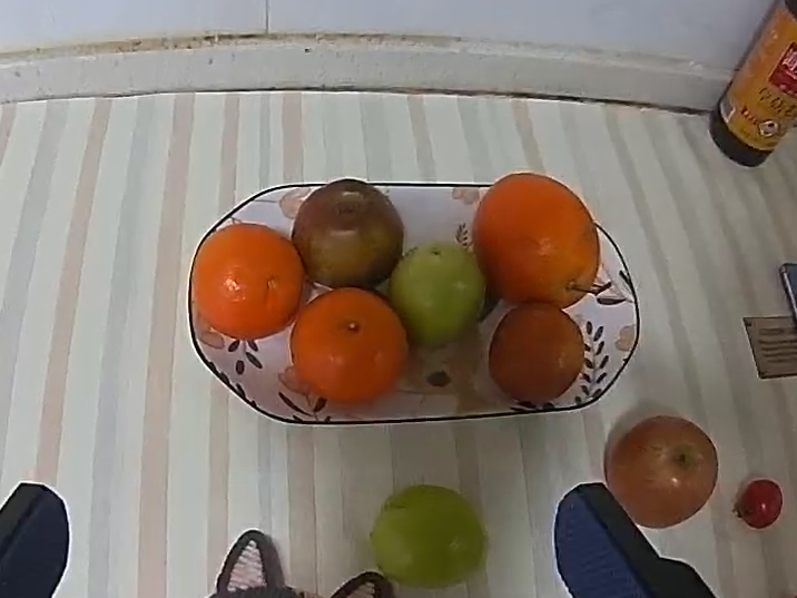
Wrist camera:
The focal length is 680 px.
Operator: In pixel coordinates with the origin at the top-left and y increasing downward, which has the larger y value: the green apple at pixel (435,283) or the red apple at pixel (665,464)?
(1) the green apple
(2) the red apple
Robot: (2) the red apple
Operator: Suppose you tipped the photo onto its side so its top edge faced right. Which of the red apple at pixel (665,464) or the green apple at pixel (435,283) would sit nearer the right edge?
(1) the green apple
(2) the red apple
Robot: (1) the green apple
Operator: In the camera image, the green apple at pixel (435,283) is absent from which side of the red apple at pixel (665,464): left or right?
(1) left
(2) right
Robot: (2) right
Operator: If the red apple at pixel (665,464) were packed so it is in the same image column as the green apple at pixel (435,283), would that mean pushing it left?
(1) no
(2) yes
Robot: (2) yes
